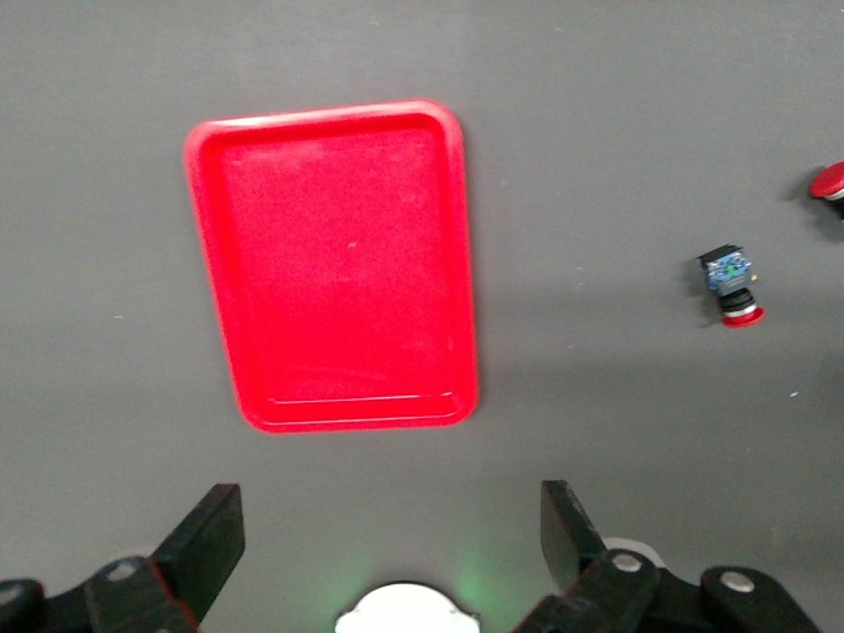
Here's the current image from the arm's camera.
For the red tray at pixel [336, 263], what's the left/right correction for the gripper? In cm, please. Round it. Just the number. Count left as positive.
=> 8
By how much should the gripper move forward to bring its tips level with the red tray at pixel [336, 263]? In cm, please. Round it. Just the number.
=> 38
